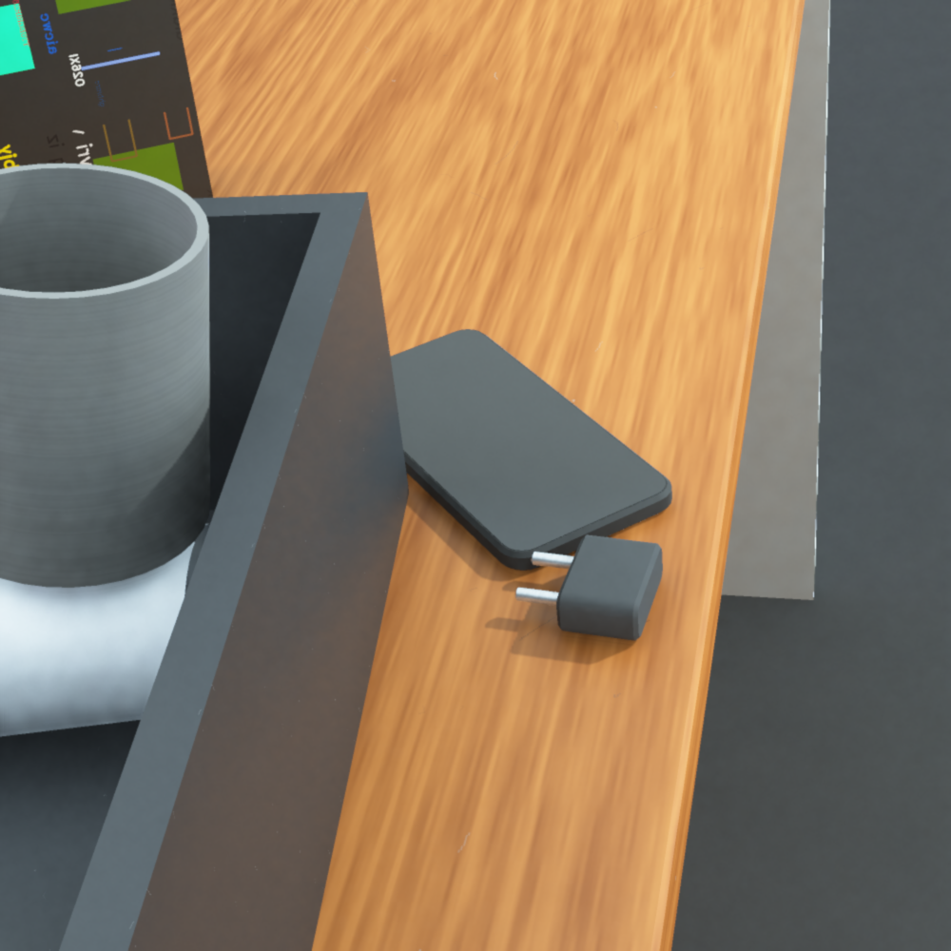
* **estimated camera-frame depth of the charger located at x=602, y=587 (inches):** 22.3
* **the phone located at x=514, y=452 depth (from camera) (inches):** 25.3
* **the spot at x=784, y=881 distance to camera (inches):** 49.3
